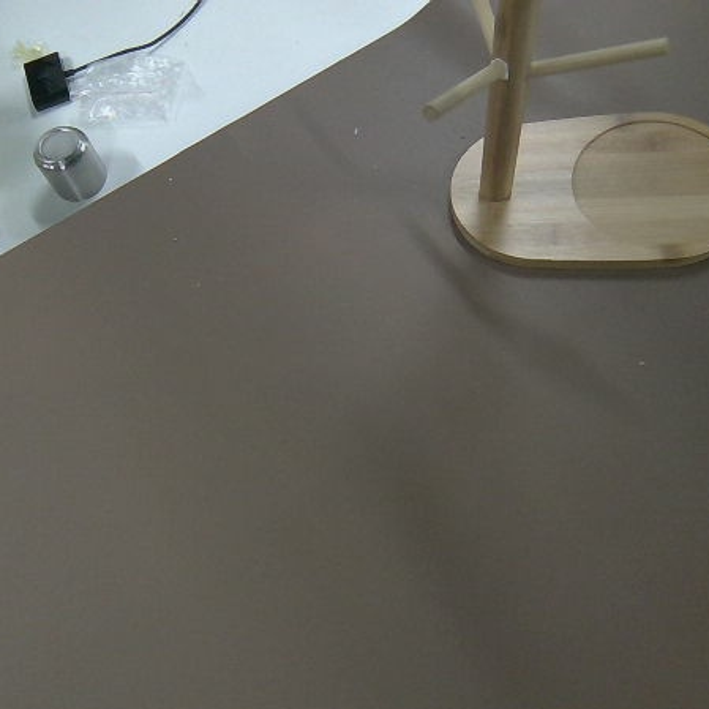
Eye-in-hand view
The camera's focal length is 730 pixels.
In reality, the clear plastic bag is 12.8 centimeters wide.
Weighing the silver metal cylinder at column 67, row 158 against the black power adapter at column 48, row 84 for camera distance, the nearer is the silver metal cylinder.
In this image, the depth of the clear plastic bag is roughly 80.9 centimeters.
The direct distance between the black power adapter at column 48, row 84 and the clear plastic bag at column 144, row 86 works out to 11.2 centimeters.
